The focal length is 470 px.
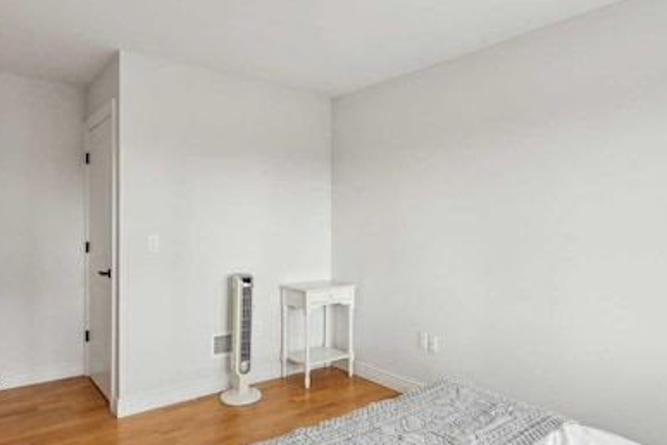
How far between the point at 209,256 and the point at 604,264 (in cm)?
263

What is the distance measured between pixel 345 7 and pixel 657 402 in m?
2.52

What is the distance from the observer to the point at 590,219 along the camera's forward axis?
2429mm

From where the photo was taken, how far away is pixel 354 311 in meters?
3.95

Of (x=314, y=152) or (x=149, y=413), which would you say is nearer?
(x=149, y=413)

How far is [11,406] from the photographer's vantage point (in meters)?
3.38

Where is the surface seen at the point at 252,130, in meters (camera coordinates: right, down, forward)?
(-0.63, -0.73, 3.82)

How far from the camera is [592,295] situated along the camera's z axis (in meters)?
2.42

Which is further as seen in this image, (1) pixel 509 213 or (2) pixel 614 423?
(1) pixel 509 213

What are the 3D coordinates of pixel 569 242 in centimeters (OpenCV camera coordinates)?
(132, 11, 252)

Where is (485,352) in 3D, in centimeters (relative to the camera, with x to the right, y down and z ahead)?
(99, 84, 296)

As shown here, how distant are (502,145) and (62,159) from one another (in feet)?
11.1

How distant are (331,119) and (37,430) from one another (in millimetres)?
3121

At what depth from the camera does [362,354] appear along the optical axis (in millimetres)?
3912

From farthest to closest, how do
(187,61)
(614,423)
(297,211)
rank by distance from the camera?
(297,211), (187,61), (614,423)

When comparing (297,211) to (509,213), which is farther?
(297,211)

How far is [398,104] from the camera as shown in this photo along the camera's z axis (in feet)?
11.9

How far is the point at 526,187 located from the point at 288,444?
1990 millimetres

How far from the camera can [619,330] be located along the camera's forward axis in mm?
2301

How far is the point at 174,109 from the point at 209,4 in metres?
1.09

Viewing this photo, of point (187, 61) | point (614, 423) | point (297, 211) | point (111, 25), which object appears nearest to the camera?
point (614, 423)

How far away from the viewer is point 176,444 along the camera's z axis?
276 cm

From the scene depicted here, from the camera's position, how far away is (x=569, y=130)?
8.28 feet
